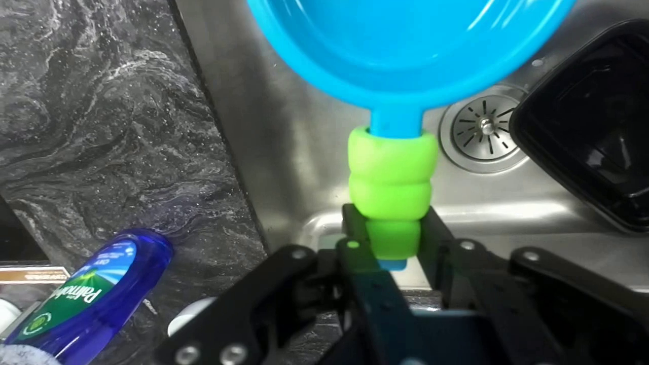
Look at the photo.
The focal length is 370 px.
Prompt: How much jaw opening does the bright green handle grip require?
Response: Roughly 0.033 metres.

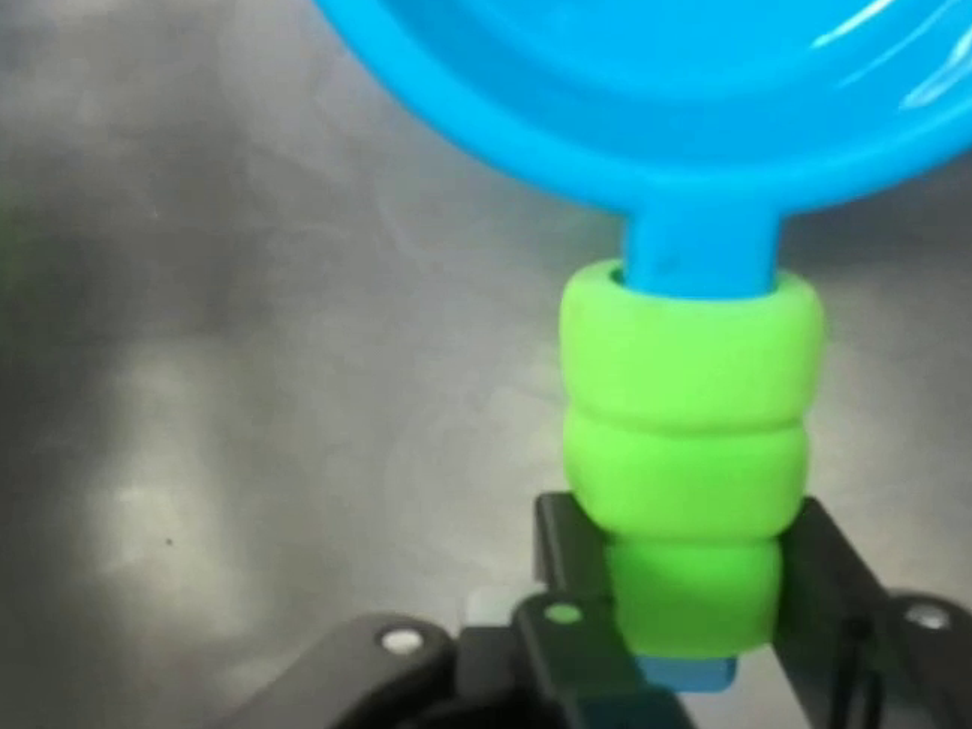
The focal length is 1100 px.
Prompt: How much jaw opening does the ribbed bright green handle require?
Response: Roughly 0.034 metres.

